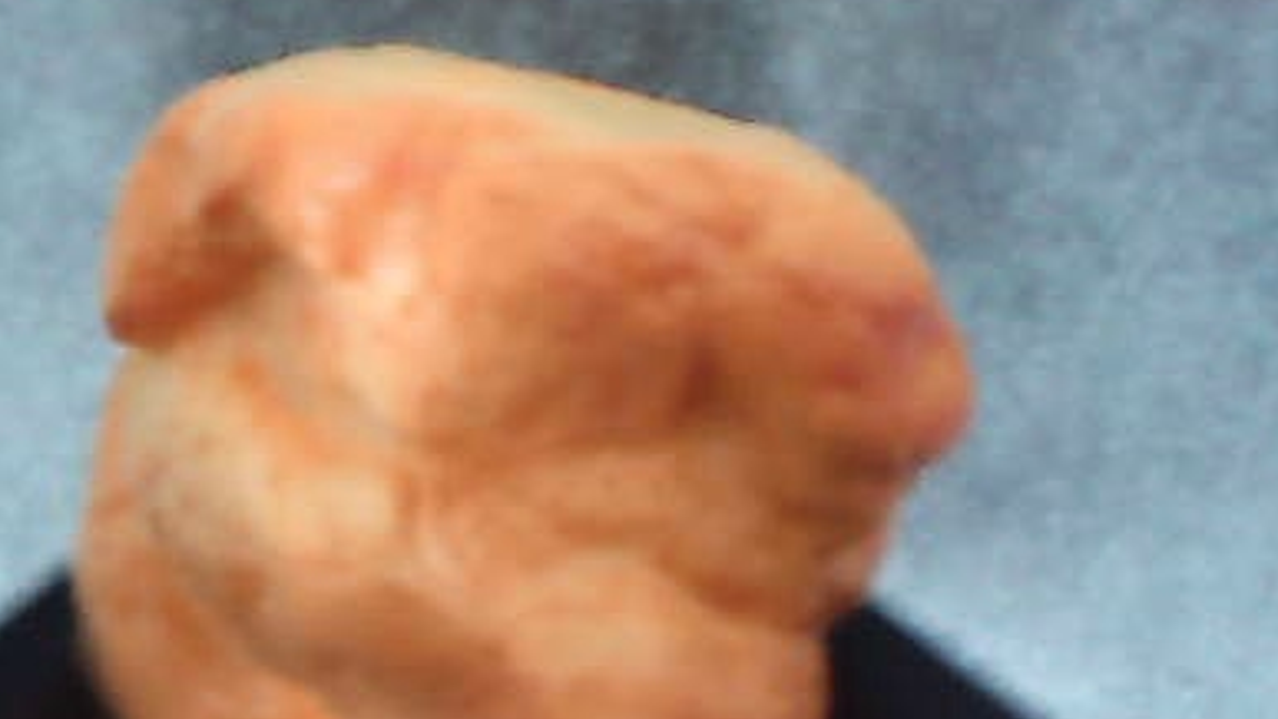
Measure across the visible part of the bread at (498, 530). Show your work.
True size ≈ 4.6 cm
Endpoints: (84, 527), (885, 533)
Size in pixels = √((885 − 84)² + (533 − 527)²) = 801 px
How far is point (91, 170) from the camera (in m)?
0.13
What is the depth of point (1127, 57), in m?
0.12
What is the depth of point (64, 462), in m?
0.14
